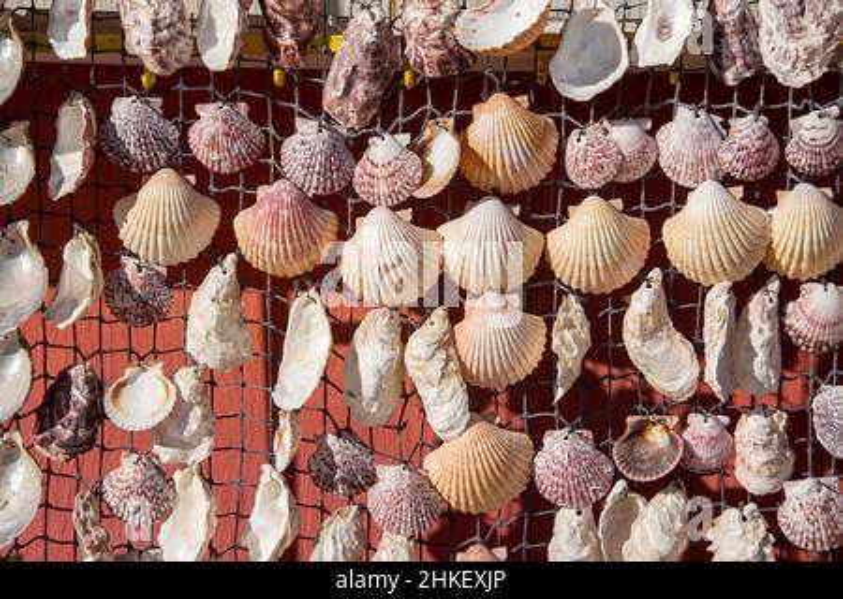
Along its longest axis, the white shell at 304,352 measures 10 centimetres.
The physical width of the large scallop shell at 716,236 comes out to 8 centimetres.
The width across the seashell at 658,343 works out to 5 centimetres.
